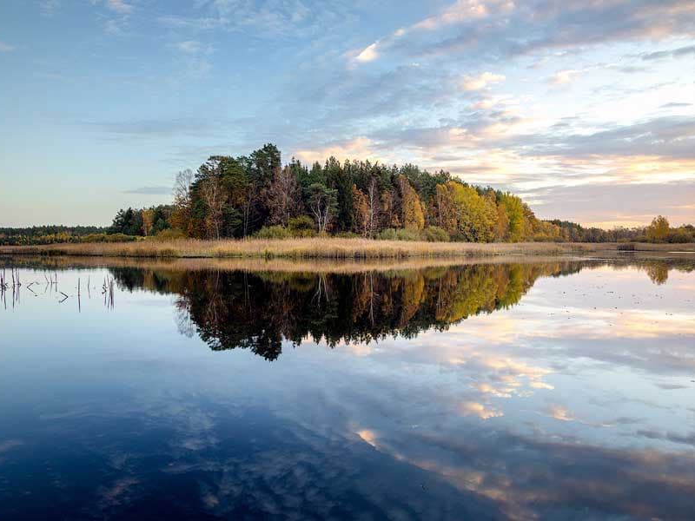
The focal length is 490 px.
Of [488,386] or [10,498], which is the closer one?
[10,498]

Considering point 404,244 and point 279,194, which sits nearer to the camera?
point 404,244

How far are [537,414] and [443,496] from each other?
102 inches

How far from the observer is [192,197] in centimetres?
6769

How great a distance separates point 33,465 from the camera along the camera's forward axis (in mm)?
4826

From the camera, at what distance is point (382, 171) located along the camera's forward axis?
78.0 metres

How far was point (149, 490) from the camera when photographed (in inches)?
171

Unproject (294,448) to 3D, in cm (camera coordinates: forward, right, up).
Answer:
(518, -56, -200)

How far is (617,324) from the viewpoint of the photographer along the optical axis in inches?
512

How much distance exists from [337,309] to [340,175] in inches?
2458

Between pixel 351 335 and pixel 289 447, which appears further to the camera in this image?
pixel 351 335

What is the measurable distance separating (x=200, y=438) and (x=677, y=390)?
22.6ft

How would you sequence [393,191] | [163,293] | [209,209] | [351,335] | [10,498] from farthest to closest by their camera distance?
1. [393,191]
2. [209,209]
3. [163,293]
4. [351,335]
5. [10,498]

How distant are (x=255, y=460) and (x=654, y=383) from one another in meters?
6.42

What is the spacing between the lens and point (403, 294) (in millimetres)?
19267

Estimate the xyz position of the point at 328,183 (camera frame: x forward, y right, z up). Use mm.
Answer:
(76985, -2949, 12166)

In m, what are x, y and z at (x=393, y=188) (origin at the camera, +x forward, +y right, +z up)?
(77.40, 7.40, 11.43)

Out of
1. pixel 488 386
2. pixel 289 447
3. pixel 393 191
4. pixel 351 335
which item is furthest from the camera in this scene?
pixel 393 191

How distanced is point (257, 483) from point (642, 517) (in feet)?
10.6

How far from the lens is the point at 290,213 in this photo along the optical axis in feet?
223

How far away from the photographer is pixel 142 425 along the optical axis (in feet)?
19.4

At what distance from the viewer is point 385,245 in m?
47.2

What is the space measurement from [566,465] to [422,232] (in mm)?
65670
